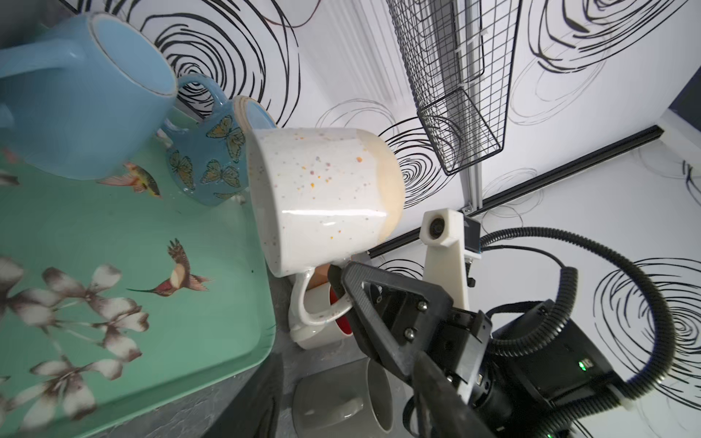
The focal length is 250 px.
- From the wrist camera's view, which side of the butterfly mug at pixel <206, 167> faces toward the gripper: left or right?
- right
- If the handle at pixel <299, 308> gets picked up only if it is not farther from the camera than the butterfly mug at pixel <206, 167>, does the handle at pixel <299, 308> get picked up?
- yes
